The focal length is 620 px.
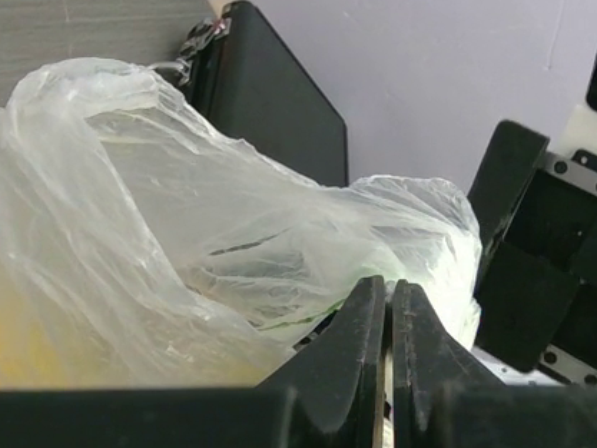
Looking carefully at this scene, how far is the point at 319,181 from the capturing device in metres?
0.632

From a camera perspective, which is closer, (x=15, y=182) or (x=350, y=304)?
(x=350, y=304)

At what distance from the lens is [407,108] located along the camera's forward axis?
73.4 cm

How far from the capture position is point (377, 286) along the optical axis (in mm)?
140

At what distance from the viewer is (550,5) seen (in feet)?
2.090

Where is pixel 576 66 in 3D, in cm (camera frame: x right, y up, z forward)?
(30.7, 17.5, 64.5)

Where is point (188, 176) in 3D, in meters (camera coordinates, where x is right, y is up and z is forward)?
(-0.030, 0.013, 0.183)

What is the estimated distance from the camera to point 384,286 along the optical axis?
14.3cm

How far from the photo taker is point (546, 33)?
64.7cm

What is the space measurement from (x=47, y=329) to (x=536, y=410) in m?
0.149

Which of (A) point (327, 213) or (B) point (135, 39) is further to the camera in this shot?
(B) point (135, 39)

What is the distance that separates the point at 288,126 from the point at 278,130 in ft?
0.078

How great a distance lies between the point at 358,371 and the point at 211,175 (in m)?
0.106

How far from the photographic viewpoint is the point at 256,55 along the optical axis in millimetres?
609

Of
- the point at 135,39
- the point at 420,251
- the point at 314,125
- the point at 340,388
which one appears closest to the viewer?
the point at 340,388

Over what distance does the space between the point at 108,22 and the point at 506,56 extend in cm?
41.2

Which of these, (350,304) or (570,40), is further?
(570,40)

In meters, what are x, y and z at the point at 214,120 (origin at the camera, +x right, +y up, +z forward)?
(-0.066, 0.084, 0.518)

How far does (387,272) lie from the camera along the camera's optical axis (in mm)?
158

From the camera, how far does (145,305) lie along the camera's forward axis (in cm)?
16.1

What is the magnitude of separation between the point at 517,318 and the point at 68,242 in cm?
17.4

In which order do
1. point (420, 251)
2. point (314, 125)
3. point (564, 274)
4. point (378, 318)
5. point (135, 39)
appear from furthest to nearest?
point (314, 125) → point (135, 39) → point (564, 274) → point (420, 251) → point (378, 318)

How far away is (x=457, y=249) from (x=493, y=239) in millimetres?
73
